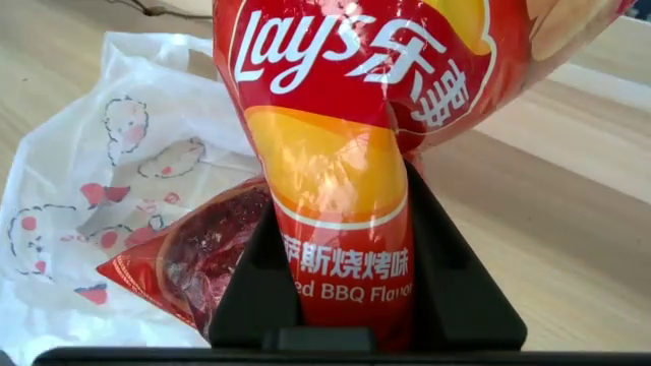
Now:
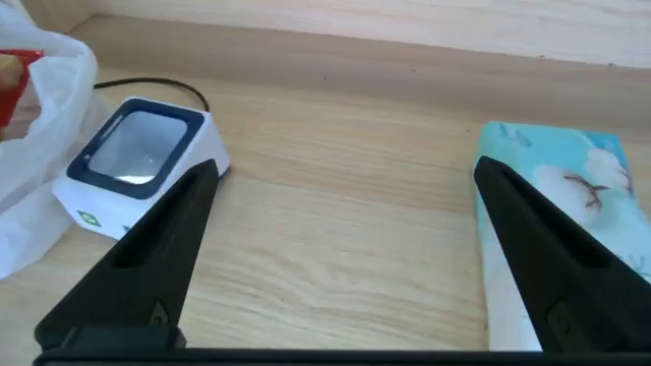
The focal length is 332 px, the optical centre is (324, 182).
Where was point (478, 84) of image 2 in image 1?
out of view
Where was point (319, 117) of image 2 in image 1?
[519, 257]
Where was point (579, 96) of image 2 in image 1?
out of view
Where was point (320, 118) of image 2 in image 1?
[520, 259]
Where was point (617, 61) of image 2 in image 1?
out of view
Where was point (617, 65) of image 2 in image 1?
out of view
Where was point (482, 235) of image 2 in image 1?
out of view
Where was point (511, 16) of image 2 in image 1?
out of view
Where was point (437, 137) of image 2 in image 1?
out of view
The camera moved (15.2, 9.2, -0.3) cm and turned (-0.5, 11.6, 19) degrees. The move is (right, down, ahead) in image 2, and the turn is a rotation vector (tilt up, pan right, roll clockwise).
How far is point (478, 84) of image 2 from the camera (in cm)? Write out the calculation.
Match in image 1: out of view, so can't triangulate
Depth by eye: about 42.2 cm
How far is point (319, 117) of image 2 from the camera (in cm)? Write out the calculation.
Match in image 1: (519, 257)
Lens distortion: small
With the camera's turn undone = (519, 257) rotated by (0.5, -11.6, -19) degrees = (450, 196)
Parallax in x = 450 - 319 = 131 px
Pixels from centre = 450 - 324 = 126 px
Depth = (focal length * move right - pixels from centre * move ahead) / parallax = (332 * 15.2 - 126 * (-0.3)) / 131 = (5046.4 - (-37.8)) / 131 = 5084.2 / 131 = 38.8 cm
